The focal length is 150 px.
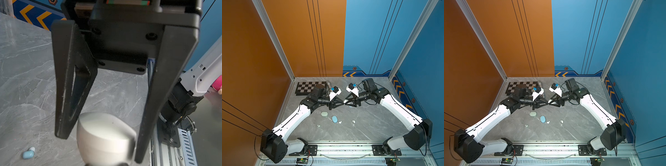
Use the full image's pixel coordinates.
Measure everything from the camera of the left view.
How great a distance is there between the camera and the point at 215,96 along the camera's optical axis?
0.72 metres

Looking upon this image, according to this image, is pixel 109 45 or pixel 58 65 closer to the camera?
pixel 58 65

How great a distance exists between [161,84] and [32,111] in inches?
15.45

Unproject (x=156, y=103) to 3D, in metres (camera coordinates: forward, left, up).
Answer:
(0.090, -0.028, -0.012)

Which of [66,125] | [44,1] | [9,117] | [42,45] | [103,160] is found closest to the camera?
[103,160]

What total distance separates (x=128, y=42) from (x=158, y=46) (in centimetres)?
2.3

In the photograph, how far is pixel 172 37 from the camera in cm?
8.9

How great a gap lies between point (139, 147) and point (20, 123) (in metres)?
0.37

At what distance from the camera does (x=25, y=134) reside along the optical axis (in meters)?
0.35

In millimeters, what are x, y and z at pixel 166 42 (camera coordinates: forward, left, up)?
(90, -32, 22)

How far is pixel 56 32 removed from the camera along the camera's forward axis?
0.11 metres

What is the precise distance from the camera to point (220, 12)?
57.8 centimetres

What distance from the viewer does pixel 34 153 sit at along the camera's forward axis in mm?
326

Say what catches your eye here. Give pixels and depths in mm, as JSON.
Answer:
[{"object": "white charging case", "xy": [106, 140], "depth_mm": 89}]

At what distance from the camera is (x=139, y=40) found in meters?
0.11

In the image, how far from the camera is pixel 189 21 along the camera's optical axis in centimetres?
8.9

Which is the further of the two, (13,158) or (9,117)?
(9,117)

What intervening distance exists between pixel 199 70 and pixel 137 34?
0.34 metres
